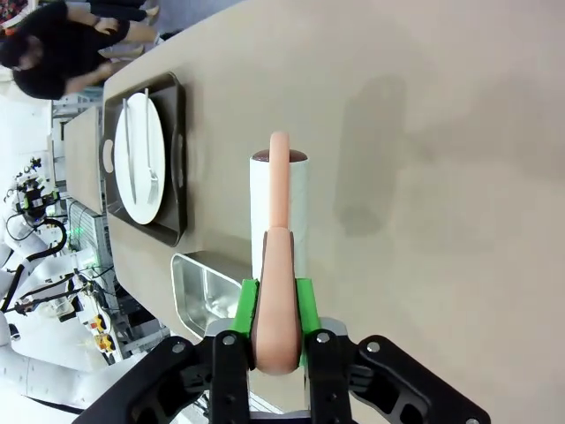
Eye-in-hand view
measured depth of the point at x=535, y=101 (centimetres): 17.4
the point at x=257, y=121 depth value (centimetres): 36.9
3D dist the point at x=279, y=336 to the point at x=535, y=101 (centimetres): 23.9
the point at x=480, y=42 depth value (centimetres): 19.2
